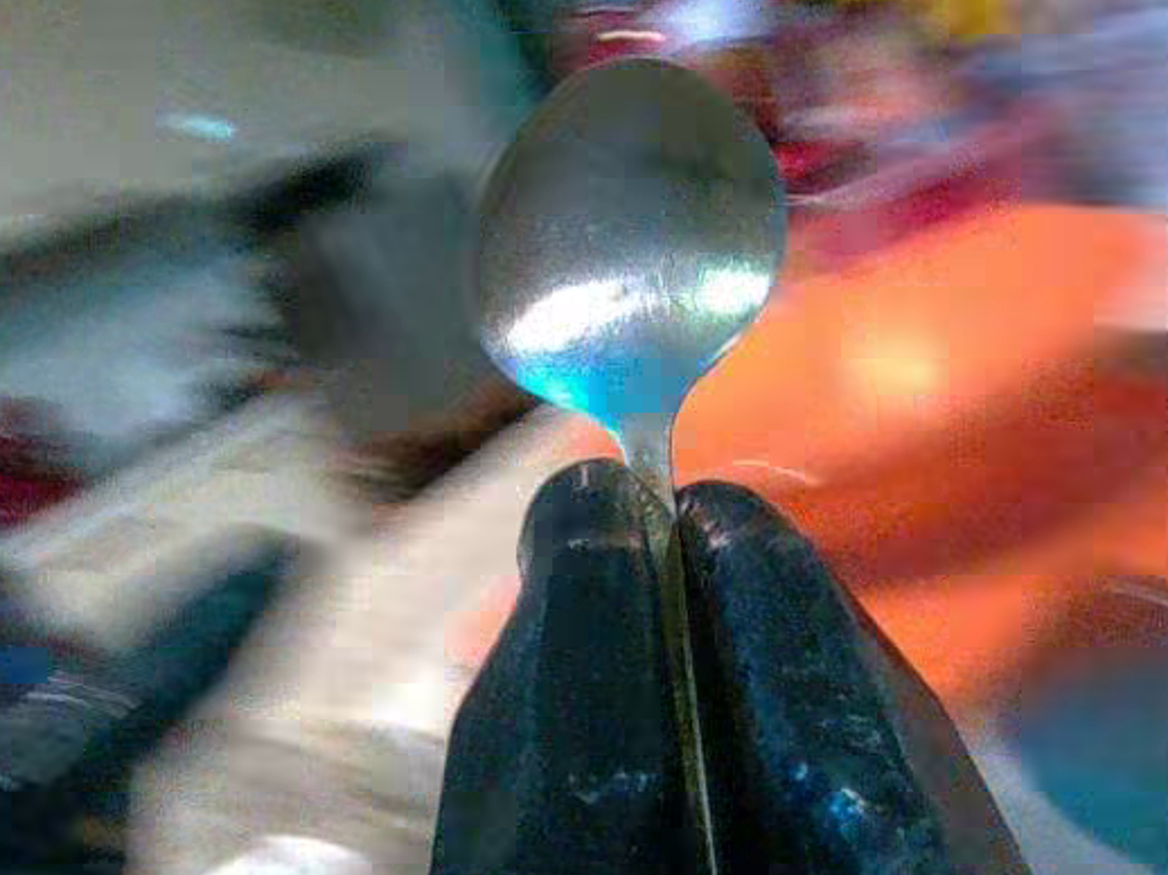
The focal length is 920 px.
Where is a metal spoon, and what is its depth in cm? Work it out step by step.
Position in the image: (630, 231)
Edges: (557, 401), (699, 77)
Apparent size = √((699 − 557)² + (401 − 77)²) = 354 px
Real size ≈ 4.9 cm
Depth = focal length × real size ÷ apparent size = 920 × 4.9 ÷ 354 = 12.7 cm
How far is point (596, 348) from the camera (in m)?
0.120
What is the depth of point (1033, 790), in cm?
20.3
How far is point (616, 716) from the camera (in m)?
0.061
